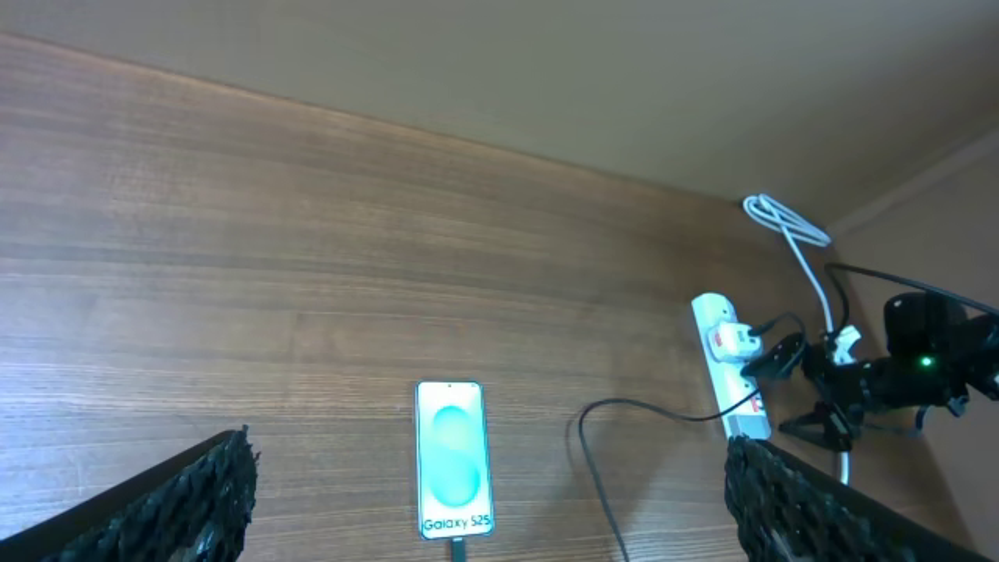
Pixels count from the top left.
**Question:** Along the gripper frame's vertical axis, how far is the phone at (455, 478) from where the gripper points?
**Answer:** 30.7 cm down

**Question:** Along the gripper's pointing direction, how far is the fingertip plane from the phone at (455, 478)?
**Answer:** Roughly 27.7 cm

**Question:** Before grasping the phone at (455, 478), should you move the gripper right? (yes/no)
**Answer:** No

